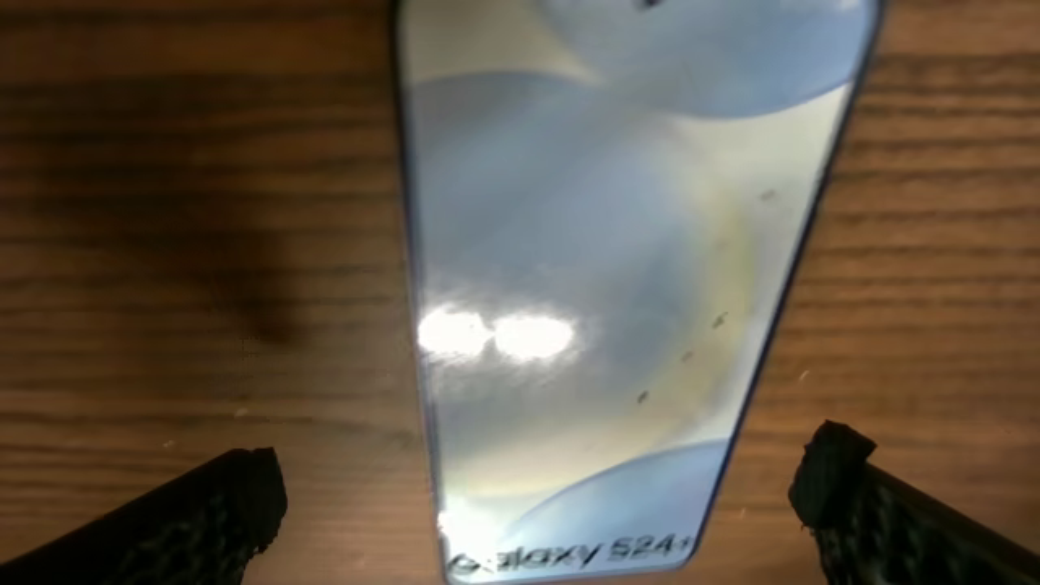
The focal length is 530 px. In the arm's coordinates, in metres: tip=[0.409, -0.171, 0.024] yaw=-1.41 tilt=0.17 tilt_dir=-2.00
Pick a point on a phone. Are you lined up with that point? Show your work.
Phone: at (623, 124)
Spot straight below the gripper: (501, 390)
Gap right in the picture ~ 0.020 m
Gap up in the picture ~ 0.057 m
Picture right, in the arm's axes = (cos(yaw), sin(yaw)) = (cos(-1.41), sin(-1.41)) = (0.160, -0.987)
Picture up, in the arm's axes = (-sin(yaw), cos(yaw)) = (0.987, 0.160)
Move = gap right * picture right + gap up * picture up = 0.020 * (0.160, -0.987) + 0.057 * (0.987, 0.160) = (0.059, -0.011) m
New position = tip + move = (0.409, -0.171) + (0.059, -0.011) = (0.468, -0.182) m
Distance to move = sqrt(0.059**2 + (-0.011)**2) = 0.060 m
Lined up (within 0.02 m)? 0.060 >= 0.02, so no
